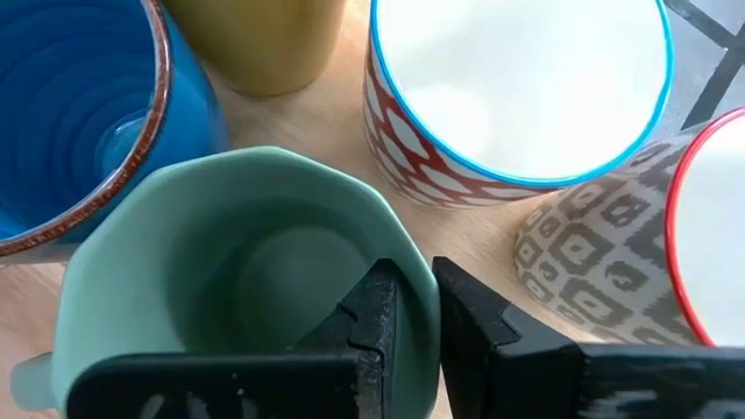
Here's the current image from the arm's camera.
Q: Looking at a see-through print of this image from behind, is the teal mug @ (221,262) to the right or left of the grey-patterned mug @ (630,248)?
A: right
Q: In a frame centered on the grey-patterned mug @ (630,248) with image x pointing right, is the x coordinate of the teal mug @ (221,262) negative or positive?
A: negative
